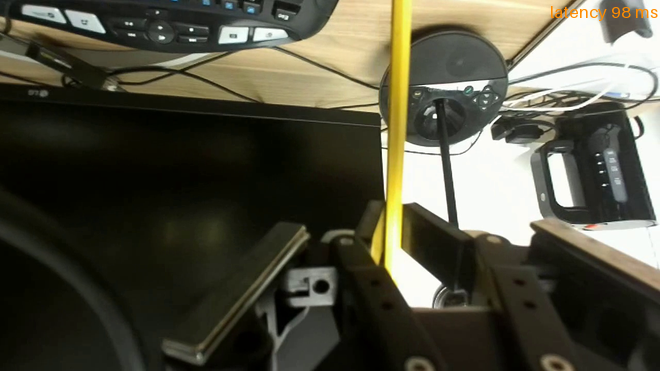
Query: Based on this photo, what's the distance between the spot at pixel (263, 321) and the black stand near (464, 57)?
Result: The Euclidean distance from the spot at pixel (263, 321) to the black stand near (464, 57) measures 0.423 m.
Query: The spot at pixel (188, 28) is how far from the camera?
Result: The spot at pixel (188, 28) is at a depth of 0.352 m.
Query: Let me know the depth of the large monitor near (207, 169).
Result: The distance between the lens and the large monitor near (207, 169) is 0.387 m.
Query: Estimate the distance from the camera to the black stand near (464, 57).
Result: The black stand near (464, 57) is at a depth of 0.434 m.
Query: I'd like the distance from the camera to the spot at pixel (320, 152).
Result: The estimated depth of the spot at pixel (320, 152) from the camera is 0.421 m.
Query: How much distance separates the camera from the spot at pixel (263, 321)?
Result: The spot at pixel (263, 321) sits 0.090 m from the camera.
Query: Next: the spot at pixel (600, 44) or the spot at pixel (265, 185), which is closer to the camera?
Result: Comparing the spot at pixel (600, 44) with the spot at pixel (265, 185), the nearer to the camera is the spot at pixel (265, 185).
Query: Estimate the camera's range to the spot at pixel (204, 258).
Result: The spot at pixel (204, 258) appears at a camera distance of 0.364 m.
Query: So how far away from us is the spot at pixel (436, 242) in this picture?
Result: The spot at pixel (436, 242) lies at roughly 0.135 m from the camera.
